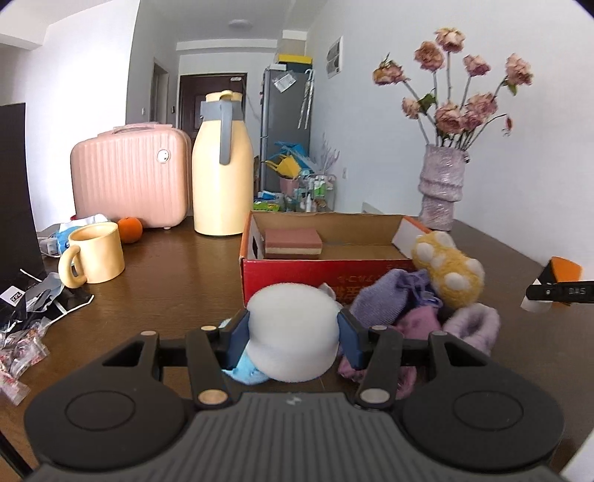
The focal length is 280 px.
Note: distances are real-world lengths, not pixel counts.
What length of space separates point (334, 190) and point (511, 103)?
1.767 meters

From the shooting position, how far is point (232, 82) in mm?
4131

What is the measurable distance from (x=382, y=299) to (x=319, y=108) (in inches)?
111.67

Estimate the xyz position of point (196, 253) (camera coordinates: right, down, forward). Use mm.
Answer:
(-188, 11, 504)

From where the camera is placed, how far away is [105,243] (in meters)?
0.363

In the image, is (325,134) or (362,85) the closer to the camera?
(362,85)

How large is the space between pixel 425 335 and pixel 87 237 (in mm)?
535

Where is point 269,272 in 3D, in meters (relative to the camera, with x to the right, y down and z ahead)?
(-0.031, 0.030, 0.332)

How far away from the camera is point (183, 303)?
0.350 metres

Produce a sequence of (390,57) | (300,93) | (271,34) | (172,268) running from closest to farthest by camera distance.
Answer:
(172,268), (390,57), (300,93), (271,34)

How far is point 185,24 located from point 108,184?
387.7cm

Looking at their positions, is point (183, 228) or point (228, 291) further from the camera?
point (183, 228)

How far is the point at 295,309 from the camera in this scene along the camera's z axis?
12.9 centimetres

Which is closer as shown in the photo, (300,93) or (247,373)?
(247,373)

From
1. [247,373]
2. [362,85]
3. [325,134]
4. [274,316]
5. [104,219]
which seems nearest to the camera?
[274,316]

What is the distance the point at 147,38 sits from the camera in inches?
85.77

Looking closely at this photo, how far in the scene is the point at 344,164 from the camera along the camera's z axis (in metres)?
2.091

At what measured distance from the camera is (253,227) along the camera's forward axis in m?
0.490

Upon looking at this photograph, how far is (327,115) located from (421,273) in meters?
2.491

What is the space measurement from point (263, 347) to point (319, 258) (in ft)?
1.280

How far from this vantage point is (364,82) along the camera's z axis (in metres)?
1.603

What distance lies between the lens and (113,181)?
1.713 feet

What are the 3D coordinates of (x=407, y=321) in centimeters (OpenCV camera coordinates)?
(11.4, 7.5, 26.1)
